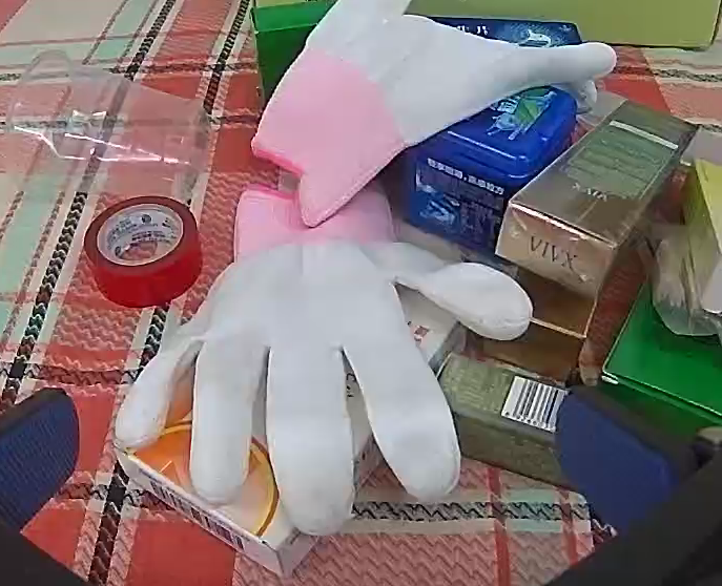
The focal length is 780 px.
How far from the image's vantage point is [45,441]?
118 millimetres

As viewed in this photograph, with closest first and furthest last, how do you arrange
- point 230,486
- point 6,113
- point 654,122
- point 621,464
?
point 621,464 → point 230,486 → point 654,122 → point 6,113

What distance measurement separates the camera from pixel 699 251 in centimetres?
25.9

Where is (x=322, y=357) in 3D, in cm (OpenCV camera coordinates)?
(-1.2, 2.0, 24.4)

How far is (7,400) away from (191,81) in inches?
8.38

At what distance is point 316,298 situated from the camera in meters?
0.27

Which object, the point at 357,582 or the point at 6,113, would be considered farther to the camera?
the point at 6,113

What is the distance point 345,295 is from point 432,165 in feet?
0.22

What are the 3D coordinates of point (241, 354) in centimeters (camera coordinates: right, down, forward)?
(-3.7, 1.9, 24.1)

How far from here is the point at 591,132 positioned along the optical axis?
0.30m

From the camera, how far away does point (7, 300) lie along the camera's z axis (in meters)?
0.30

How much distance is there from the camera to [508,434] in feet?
0.77

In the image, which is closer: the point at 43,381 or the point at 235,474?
the point at 235,474

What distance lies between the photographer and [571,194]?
0.26m

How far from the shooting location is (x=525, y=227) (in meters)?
0.25

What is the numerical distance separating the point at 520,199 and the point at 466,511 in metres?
0.10

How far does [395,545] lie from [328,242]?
0.391ft

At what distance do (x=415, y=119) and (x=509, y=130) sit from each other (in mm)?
35

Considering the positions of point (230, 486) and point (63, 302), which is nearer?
point (230, 486)

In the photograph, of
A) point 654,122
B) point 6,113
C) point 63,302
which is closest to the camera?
point 63,302

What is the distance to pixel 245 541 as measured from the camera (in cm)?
21.5

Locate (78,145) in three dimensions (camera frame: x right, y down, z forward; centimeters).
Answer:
(-14.1, -7.2, 36.9)

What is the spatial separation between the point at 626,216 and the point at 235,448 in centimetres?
14.5
